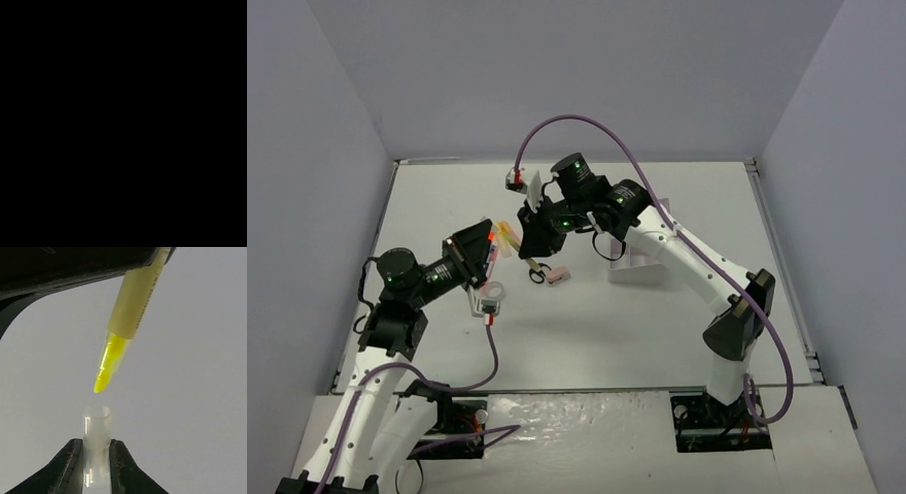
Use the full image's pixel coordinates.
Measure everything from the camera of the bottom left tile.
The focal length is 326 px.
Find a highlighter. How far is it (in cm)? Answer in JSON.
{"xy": [131, 315], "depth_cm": 11.4}
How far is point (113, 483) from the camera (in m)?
0.094
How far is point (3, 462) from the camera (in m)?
0.663
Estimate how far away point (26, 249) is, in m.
0.110
